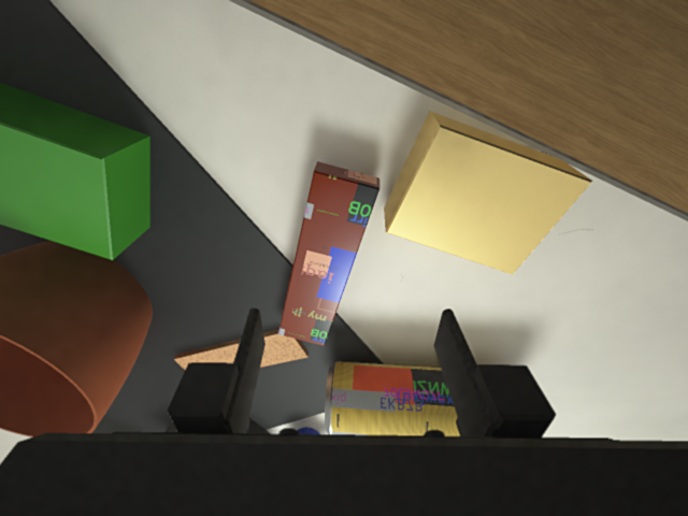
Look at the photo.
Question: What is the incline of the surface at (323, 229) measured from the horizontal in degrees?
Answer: ~0 deg

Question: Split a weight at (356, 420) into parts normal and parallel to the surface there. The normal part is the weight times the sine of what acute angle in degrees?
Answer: ~60 deg

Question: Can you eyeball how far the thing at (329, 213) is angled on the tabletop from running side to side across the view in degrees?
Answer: ~75 deg

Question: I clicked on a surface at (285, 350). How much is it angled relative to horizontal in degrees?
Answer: ~0 deg

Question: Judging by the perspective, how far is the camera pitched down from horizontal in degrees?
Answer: ~55 deg

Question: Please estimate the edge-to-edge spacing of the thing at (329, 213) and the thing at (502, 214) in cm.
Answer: ~0.8cm

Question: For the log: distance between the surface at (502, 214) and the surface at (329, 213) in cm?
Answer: ~8.1cm

